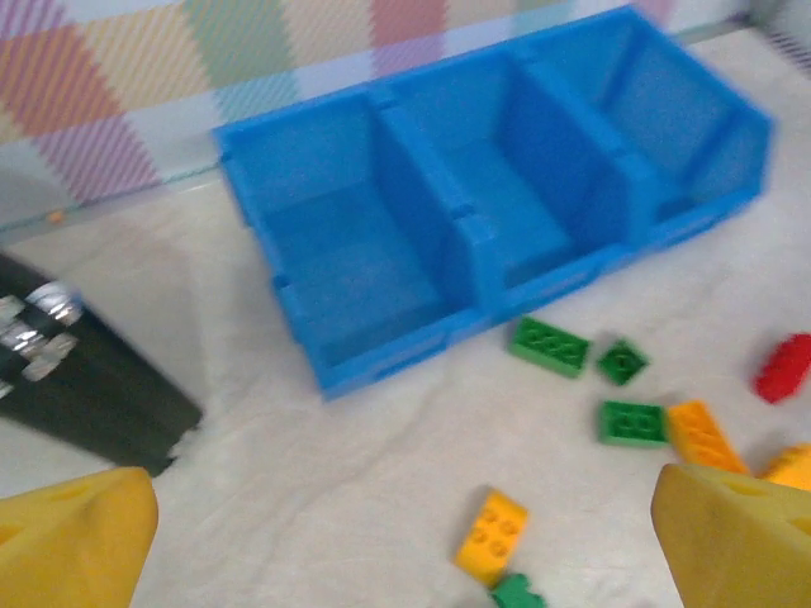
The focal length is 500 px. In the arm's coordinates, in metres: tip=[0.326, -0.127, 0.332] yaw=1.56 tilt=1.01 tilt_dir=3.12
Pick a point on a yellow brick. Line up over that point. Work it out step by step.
Yellow brick: at (488, 547)
Going straight down, the gripper lands at: (392, 582)
Error right in the image ≈ 0.068 m
Error up in the image ≈ 0.021 m
Image right, in the arm's axes = (cos(yaw), sin(yaw)) = (cos(1.56), sin(1.56)) = (0.011, 1.000)
Image up, in the arm's axes = (-sin(yaw), cos(yaw)) = (-1.000, 0.011)
Move = error right × image right + error up × image up = 0.068 × (0.011, 1.000) + 0.021 × (-1.000, 0.011) = (-0.020, 0.068) m
Goal = tip + move = (0.326, -0.127) + (-0.020, 0.068) = (0.306, -0.059) m
Distance to move = √((-0.020)² + 0.068²) = 0.071 m
Lined up to begin with (within 0.02 m)? 0.071 ≥ 0.02, so no
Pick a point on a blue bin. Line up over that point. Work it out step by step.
Blue bin: at (426, 203)
Going straight down, the gripper lands at: (392, 582)
Error right in the image ≈ 0.026 m
Error up in the image ≈ 0.272 m
Image right, in the arm's axes = (cos(yaw), sin(yaw)) = (cos(1.56), sin(1.56)) = (0.011, 1.000)
Image up, in the arm's axes = (-sin(yaw), cos(yaw)) = (-1.000, 0.011)
Move = error right × image right + error up × image up = 0.026 × (0.011, 1.000) + 0.272 × (-1.000, 0.011) = (-0.272, 0.029) m
Goal = tip + move = (0.326, -0.127) + (-0.272, 0.029) = (0.054, -0.098) m
Distance to move = √((-0.272)² + 0.029²) = 0.274 m
Lined up to begin with (within 0.02 m)? 0.274 ≥ 0.02, so no
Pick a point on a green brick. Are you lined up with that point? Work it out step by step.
Green brick: at (545, 345)
Going straight down, the gripper lands at: (392, 582)
Error right in the image ≈ 0.132 m
Error up in the image ≈ 0.180 m
Image right, in the arm's axes = (cos(yaw), sin(yaw)) = (cos(1.56), sin(1.56)) = (0.011, 1.000)
Image up, in the arm's axes = (-sin(yaw), cos(yaw)) = (-1.000, 0.011)
Move = error right × image right + error up × image up = 0.132 × (0.011, 1.000) + 0.180 × (-1.000, 0.011) = (-0.179, 0.134) m
Goal = tip + move = (0.326, -0.127) + (-0.179, 0.134) = (0.147, 0.007) m
Distance to move = √((-0.179)² + 0.134²) = 0.224 m
Lined up (within 0.02 m)? 0.224 ≥ 0.02, so no
